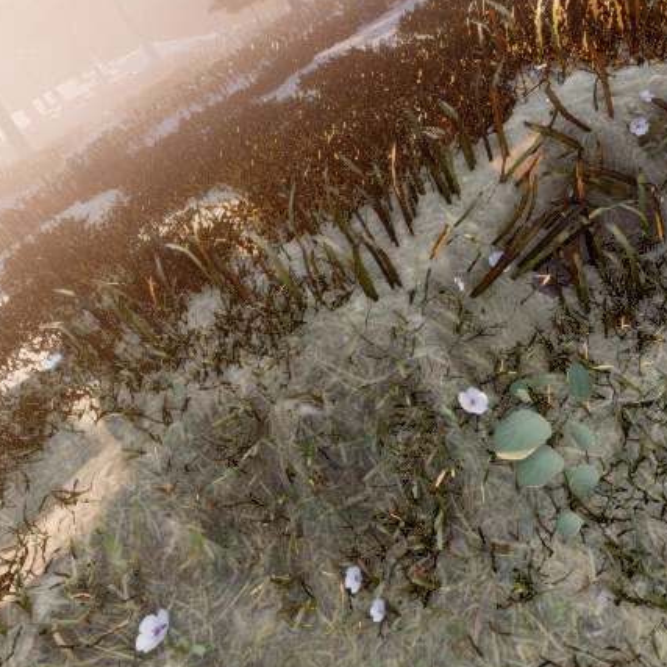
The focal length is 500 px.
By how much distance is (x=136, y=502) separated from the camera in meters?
4.87

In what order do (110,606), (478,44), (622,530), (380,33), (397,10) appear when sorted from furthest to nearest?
(397,10) → (380,33) → (478,44) → (110,606) → (622,530)

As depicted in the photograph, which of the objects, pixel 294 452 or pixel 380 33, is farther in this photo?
pixel 380 33

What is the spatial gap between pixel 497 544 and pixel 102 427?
4300 mm

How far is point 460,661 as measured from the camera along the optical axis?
3.62m

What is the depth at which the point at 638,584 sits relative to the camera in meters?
3.45

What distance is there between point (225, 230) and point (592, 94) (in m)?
5.66

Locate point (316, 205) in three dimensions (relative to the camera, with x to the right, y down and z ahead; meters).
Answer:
(-0.26, -1.98, 7.48)

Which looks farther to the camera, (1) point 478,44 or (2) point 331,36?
(2) point 331,36

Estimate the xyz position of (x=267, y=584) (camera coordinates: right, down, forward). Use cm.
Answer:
(-59, 223, 475)

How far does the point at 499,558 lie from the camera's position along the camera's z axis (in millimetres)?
3897

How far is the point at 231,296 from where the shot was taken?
640 cm

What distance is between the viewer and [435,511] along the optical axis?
4347mm

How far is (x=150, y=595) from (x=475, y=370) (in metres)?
3.50

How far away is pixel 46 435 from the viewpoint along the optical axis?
246 inches

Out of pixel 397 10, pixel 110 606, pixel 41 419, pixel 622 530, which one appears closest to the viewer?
pixel 622 530

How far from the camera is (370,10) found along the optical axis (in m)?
21.7

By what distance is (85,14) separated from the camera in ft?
192

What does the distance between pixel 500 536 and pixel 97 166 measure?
21807 millimetres

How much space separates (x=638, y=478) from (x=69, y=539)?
478 centimetres

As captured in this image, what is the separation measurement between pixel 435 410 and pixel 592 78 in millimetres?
5707

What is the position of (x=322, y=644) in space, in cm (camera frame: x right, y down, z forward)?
(-8, 237, 412)

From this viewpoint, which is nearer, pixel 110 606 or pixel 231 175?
pixel 110 606
